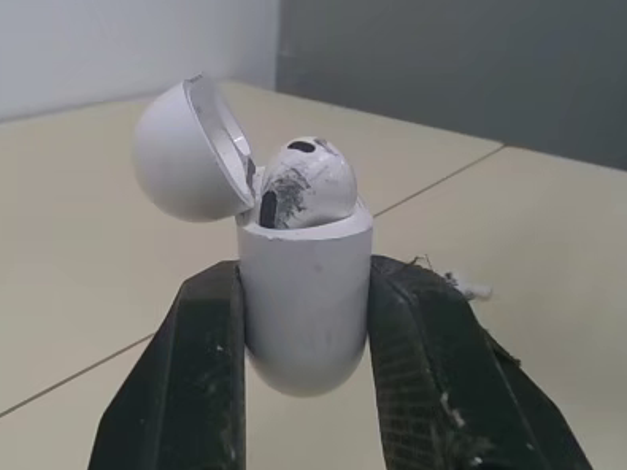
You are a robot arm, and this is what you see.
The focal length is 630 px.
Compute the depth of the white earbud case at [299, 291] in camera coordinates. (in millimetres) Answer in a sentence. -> The white earbud case at [299, 291] lies at roughly 84 mm from the camera.
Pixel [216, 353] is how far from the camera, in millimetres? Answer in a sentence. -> From where the picture was taken, pixel [216, 353] is about 70 mm away.
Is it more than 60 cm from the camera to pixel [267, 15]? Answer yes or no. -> Yes.
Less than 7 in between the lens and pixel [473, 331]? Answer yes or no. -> Yes.
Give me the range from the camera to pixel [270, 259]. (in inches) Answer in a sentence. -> From the viewpoint of this photo, pixel [270, 259] is 3.3 in away.
